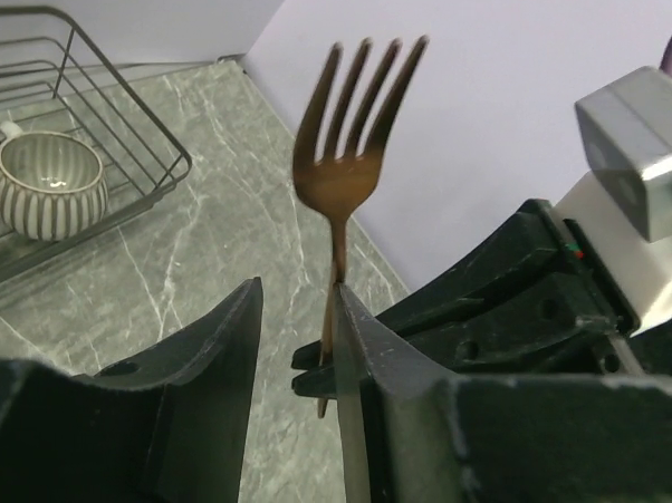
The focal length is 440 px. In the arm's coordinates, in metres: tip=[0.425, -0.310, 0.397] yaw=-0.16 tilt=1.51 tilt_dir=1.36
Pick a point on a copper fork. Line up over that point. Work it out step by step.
Copper fork: pixel (333, 185)
Going straight down, the gripper lands at: (69, 443)
Offset right in the picture ~ -0.012 m (measured in the arm's xy plane; from this camera angle, the point appears right of the landing spot)
Offset up in the picture ~ 0.014 m
Picture right, in the arm's axes = (cos(yaw), sin(yaw)) = (cos(-0.16), sin(-0.16)) = (0.987, -0.159)
Picture up, in the arm's axes = (-sin(yaw), cos(yaw)) = (0.159, 0.987)
Move = offset right * picture right + offset up * picture up = -0.012 * (0.987, -0.159) + 0.014 * (0.159, 0.987) = (-0.010, 0.016) m
New position = tip + move = (0.425, -0.310) + (-0.010, 0.016) = (0.415, -0.294) m
Distance to move = sqrt((-0.010)**2 + 0.016**2) = 0.019 m
Lined up already (within 0.02 m)? 0.019 < 0.02, so yes
